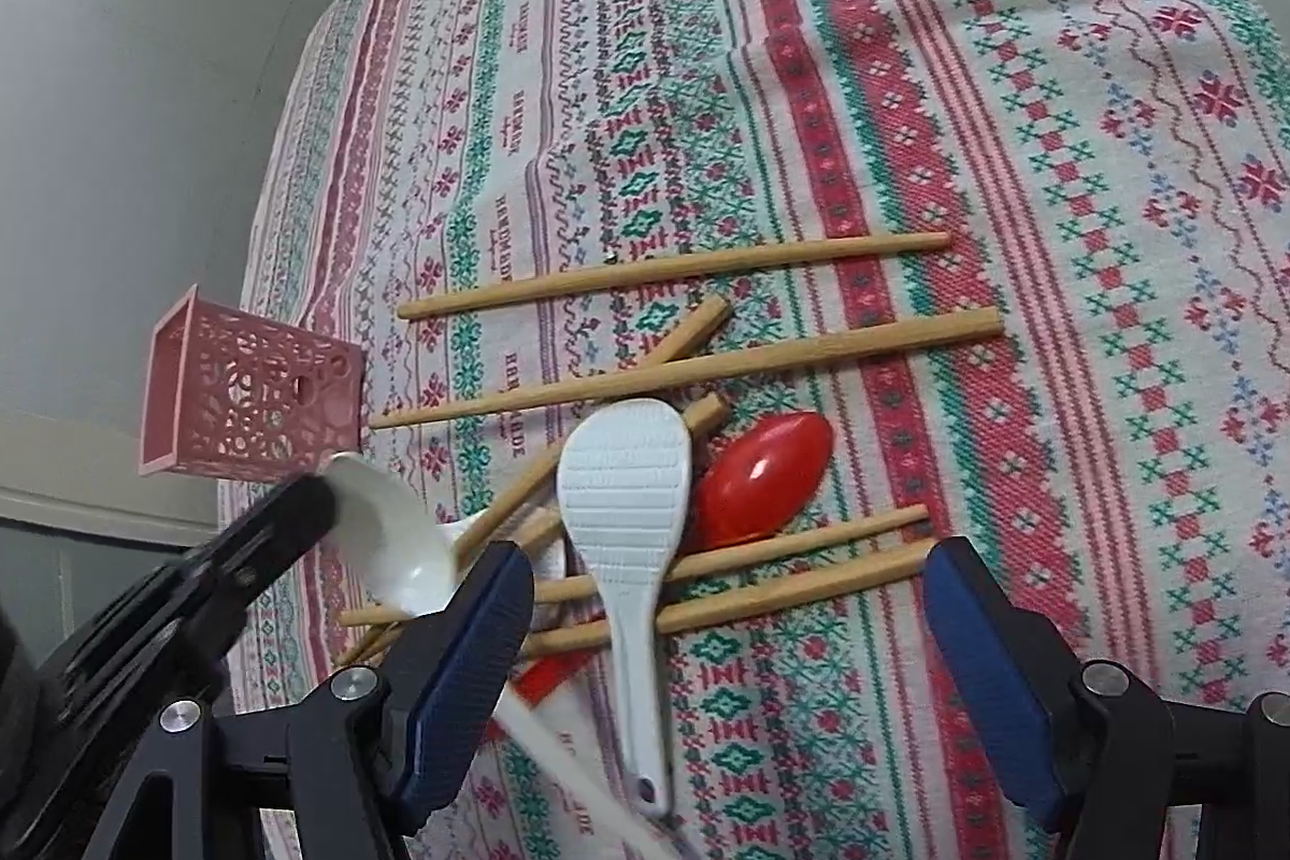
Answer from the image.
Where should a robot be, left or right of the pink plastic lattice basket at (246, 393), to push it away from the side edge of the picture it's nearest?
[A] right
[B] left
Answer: [B] left
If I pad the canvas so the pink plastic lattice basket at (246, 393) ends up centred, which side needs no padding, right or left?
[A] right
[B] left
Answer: [A] right
